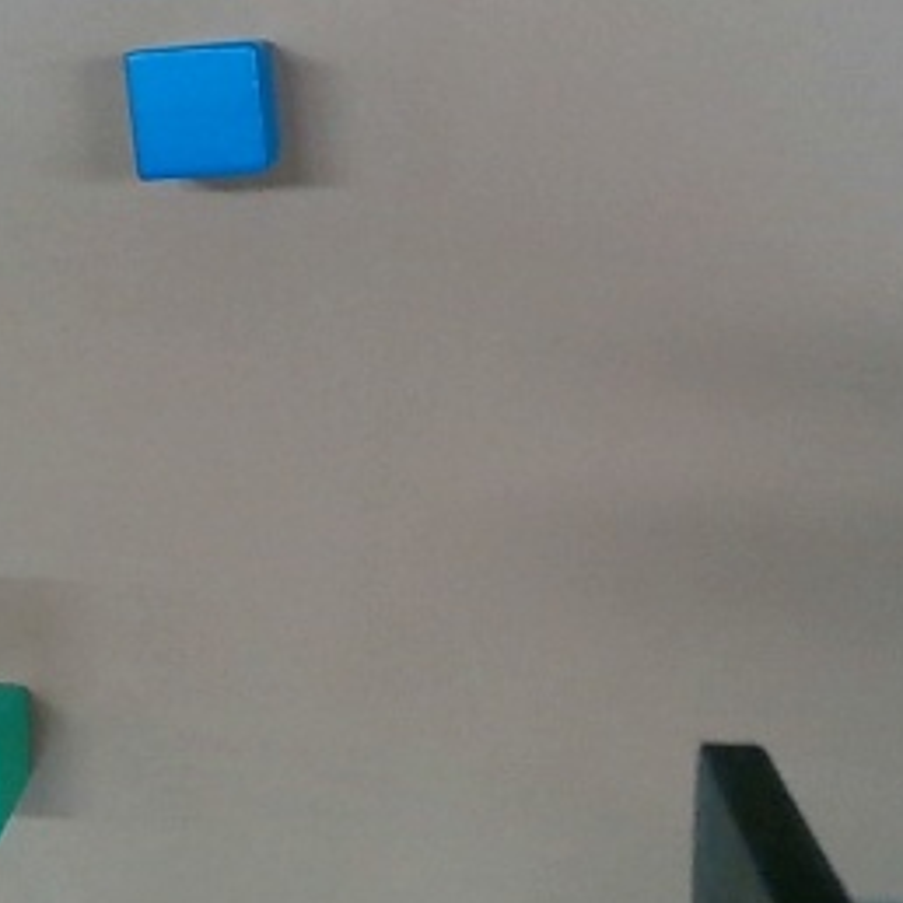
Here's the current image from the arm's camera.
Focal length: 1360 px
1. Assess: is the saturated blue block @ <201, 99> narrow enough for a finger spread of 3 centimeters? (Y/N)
N
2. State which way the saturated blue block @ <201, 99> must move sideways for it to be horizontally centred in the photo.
right
